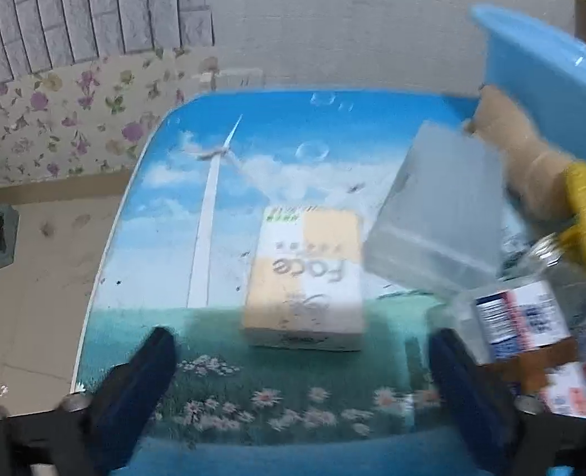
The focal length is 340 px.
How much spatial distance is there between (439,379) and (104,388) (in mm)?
96

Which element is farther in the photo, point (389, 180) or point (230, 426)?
point (389, 180)

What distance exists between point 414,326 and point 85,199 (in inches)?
44.08

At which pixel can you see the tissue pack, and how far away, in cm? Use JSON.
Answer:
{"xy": [304, 282], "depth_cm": 13.1}

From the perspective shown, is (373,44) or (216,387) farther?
(373,44)

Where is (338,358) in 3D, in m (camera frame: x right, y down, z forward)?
(0.019, 0.049, 0.133)

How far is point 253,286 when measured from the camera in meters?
0.13

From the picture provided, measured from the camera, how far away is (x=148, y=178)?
20.8cm

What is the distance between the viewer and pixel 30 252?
842mm

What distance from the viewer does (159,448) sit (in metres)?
0.11

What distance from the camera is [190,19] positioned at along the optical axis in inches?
23.42

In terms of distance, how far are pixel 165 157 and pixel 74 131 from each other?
808mm

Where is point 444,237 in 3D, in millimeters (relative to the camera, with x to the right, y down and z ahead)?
(66, 0, 139)

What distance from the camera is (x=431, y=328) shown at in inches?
5.53

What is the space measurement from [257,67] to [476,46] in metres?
0.53

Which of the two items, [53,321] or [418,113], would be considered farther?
[53,321]

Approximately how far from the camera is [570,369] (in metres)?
0.09

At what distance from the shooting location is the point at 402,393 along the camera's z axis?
122mm
